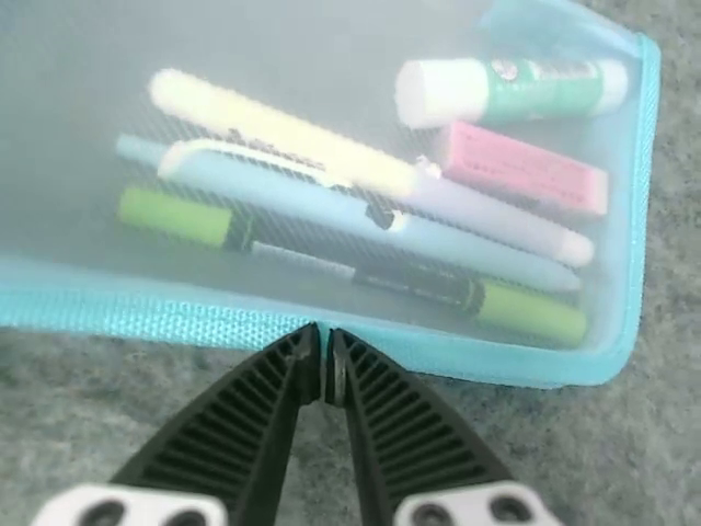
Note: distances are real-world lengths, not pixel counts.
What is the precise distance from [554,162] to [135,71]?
5.39 inches

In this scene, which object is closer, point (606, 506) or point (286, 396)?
point (286, 396)

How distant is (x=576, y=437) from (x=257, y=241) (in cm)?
12.0

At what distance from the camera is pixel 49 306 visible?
0.411 ft

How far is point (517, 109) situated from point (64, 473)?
17.5 centimetres

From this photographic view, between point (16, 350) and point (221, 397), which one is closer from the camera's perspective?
point (221, 397)

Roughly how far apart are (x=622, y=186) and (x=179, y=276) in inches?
5.94

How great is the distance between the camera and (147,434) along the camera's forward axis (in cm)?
13.5

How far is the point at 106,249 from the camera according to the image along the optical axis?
13.5 cm

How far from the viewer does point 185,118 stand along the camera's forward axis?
14.5 centimetres

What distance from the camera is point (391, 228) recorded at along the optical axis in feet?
0.50

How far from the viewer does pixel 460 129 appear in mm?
164

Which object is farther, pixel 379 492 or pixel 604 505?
pixel 604 505

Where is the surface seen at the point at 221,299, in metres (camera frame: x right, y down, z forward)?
(-0.038, 0.010, 0.134)

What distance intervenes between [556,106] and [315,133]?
3.41 inches

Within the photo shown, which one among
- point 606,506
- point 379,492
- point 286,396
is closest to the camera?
point 379,492

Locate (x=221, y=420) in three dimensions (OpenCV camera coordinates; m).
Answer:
(-0.026, 0.029, 0.093)

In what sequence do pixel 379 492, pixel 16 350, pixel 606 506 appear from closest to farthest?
pixel 379 492 → pixel 16 350 → pixel 606 506

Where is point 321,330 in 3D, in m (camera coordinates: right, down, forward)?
(-0.010, 0.018, 0.130)

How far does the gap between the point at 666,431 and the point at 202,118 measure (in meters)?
0.18

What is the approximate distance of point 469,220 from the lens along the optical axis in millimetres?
160

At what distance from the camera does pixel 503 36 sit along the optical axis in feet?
0.59

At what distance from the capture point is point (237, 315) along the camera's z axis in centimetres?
12.9
